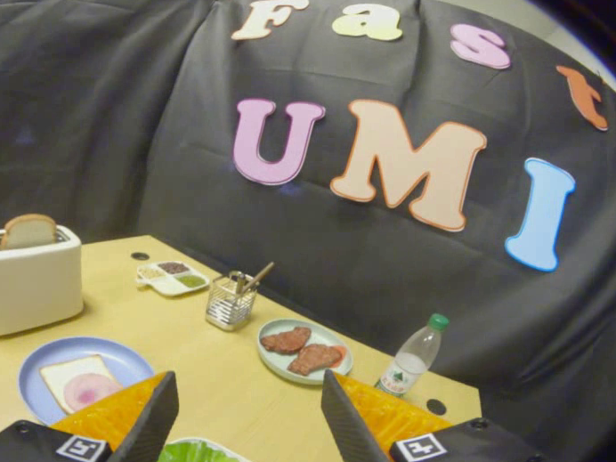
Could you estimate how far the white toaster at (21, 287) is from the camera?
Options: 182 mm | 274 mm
274 mm
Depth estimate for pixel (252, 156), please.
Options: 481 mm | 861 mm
861 mm
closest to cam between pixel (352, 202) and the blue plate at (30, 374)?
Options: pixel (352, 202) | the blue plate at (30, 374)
the blue plate at (30, 374)
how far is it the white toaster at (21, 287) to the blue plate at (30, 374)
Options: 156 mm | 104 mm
156 mm
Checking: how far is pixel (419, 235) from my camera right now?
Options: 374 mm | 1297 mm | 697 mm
697 mm
